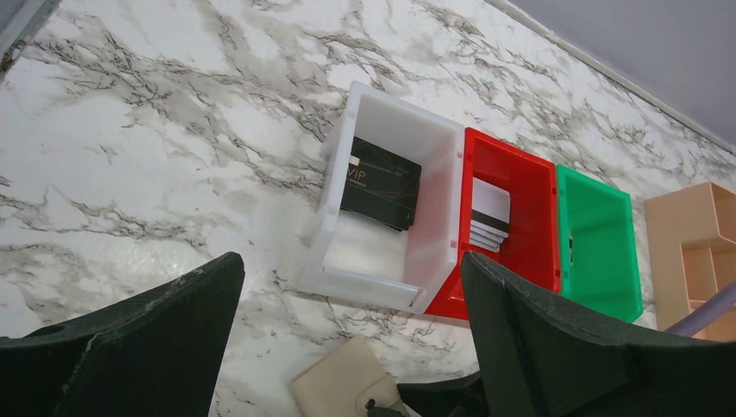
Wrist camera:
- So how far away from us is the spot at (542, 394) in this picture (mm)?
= 82
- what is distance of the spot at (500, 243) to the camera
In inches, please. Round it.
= 17
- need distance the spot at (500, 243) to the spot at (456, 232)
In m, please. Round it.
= 0.13
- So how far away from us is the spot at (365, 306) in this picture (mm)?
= 362
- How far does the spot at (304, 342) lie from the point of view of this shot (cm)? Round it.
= 33
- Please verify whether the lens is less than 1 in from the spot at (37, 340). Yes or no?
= no
